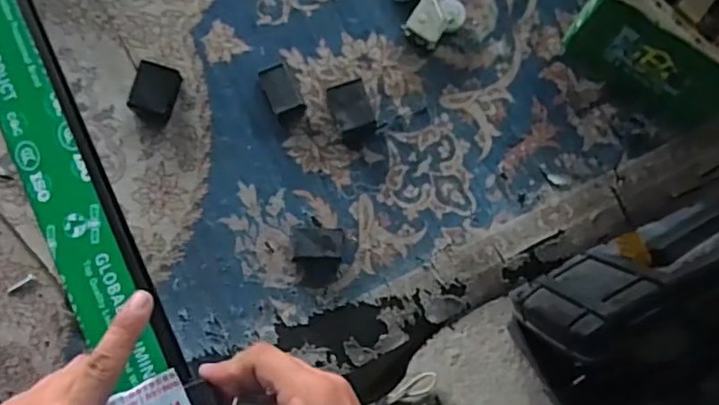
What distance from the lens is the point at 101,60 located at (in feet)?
1.825

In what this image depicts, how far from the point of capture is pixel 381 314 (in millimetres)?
520

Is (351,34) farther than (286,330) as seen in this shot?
Yes

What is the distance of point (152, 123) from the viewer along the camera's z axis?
1.790 ft

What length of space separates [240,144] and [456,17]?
0.726 ft

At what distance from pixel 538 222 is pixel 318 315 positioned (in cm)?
20.8

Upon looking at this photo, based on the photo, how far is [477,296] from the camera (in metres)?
0.529

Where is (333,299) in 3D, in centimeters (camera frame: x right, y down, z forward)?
(-2.3, 8.3, 52.4)

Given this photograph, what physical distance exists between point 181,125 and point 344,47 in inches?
6.36

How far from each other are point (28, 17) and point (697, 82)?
51.7cm

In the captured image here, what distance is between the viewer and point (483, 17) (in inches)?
22.77

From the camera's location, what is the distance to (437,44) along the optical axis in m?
0.571

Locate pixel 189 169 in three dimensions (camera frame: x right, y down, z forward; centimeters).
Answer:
(-14.9, -2.8, 54.1)

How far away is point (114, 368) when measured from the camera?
13.00 inches

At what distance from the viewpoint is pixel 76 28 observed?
21.99 inches

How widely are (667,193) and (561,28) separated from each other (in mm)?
177

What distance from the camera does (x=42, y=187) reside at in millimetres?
383

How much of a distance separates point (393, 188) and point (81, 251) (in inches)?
10.51

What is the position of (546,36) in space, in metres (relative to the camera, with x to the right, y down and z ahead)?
(0.170, -0.150, 0.578)
